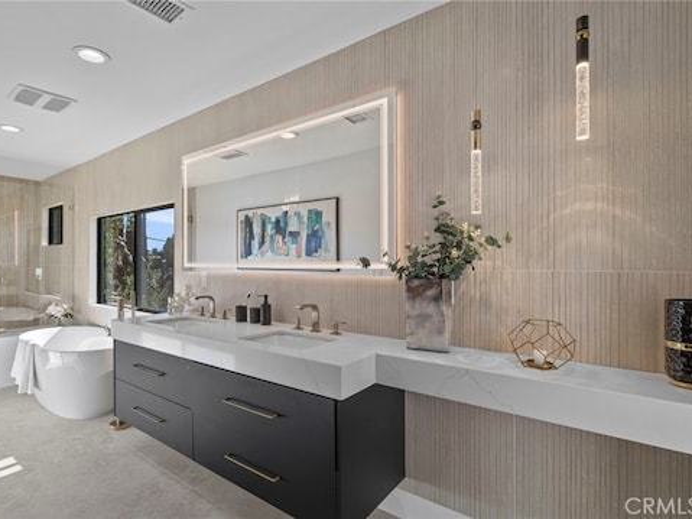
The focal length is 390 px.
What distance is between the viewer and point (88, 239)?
162 inches

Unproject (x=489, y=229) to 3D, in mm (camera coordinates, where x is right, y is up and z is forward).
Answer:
(633, 138, 1828)

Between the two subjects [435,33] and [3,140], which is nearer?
[435,33]

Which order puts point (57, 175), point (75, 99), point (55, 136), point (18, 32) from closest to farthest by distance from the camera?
point (18, 32), point (75, 99), point (55, 136), point (57, 175)

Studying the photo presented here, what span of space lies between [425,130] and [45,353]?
3.41 metres

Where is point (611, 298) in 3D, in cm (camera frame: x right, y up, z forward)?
(100, -15, 159)

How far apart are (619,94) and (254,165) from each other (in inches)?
77.5

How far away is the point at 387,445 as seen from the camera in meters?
1.84

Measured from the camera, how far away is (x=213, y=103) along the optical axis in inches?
114

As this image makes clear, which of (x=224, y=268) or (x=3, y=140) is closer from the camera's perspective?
(x=224, y=268)

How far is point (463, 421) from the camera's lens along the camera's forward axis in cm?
185

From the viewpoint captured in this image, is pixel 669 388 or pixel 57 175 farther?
pixel 57 175

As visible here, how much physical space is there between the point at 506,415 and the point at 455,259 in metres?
0.71

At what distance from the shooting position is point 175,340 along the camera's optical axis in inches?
83.1

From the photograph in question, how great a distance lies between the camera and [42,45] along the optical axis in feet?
6.63

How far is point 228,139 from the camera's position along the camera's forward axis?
2.81m

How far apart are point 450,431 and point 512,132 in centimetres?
139

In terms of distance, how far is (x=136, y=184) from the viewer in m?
3.57

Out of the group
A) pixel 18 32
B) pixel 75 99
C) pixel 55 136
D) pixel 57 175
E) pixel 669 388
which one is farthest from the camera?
pixel 57 175

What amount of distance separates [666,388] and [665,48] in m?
1.18

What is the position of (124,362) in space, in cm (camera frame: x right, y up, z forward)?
(-153, -71, 251)

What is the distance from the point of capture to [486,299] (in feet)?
6.04

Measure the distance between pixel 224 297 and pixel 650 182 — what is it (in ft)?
8.12
